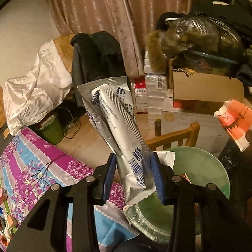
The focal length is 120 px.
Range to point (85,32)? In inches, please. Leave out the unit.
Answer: 46.0
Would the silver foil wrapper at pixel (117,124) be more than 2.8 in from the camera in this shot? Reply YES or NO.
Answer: YES
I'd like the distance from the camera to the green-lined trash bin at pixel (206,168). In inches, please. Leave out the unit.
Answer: 11.2
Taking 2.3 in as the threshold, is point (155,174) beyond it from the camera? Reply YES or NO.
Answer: YES
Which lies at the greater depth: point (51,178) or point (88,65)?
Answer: point (88,65)
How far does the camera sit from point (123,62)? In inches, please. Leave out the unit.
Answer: 41.3
